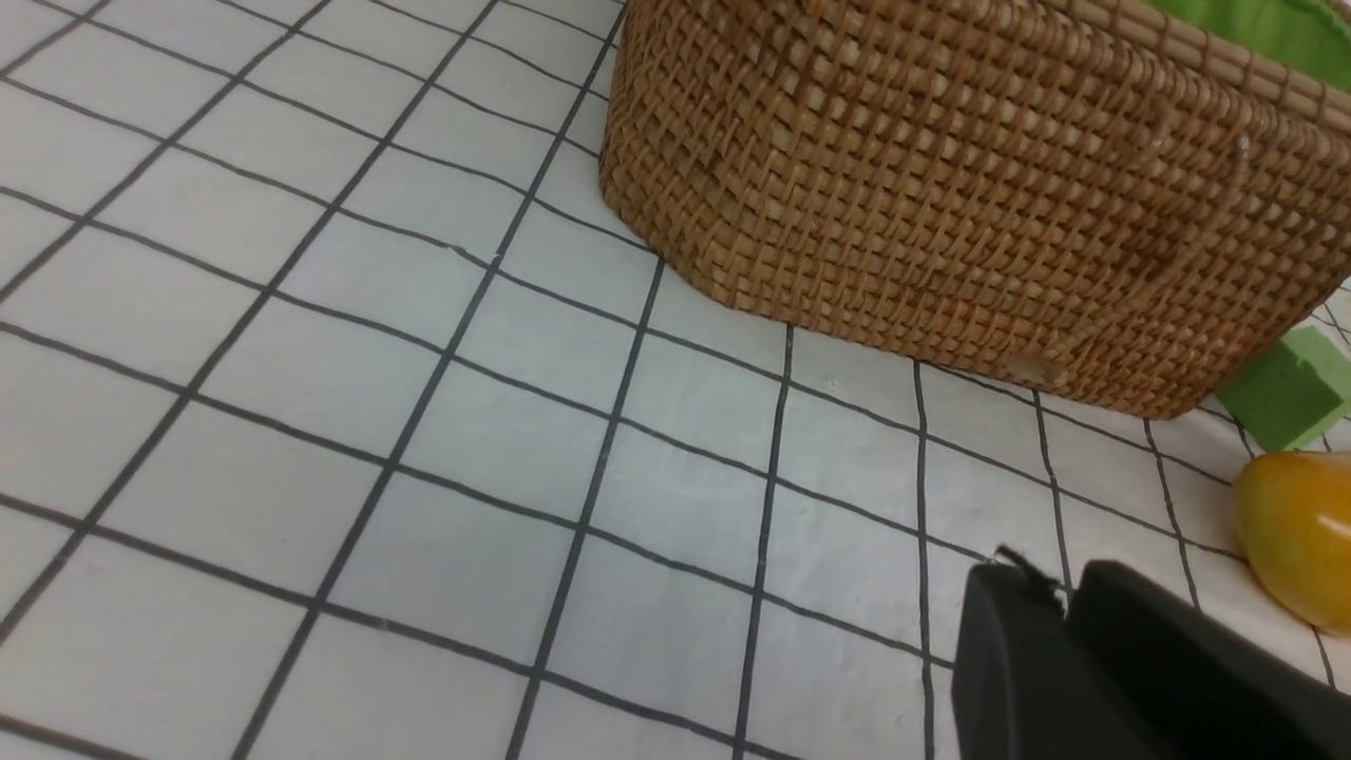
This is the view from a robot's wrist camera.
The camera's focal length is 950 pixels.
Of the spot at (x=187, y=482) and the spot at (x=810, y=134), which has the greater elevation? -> The spot at (x=810, y=134)
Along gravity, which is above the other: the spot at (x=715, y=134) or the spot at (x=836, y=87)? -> The spot at (x=836, y=87)
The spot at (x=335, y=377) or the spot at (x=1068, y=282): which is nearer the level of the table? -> The spot at (x=335, y=377)
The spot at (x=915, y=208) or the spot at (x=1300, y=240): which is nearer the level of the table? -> The spot at (x=915, y=208)
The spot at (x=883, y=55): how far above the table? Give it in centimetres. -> Approximately 9.3 cm
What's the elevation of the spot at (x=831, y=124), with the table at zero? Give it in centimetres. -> Approximately 7.1 cm
